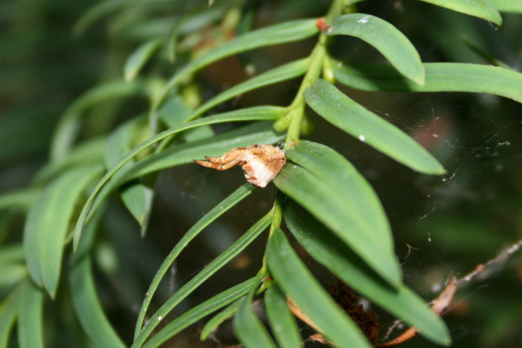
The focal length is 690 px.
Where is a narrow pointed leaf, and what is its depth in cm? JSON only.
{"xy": [167, 134], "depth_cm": 5.6}
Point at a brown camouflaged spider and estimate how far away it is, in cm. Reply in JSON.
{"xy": [250, 162], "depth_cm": 5.7}
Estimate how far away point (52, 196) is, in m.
0.07
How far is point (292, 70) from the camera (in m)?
0.07
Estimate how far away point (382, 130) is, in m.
0.05
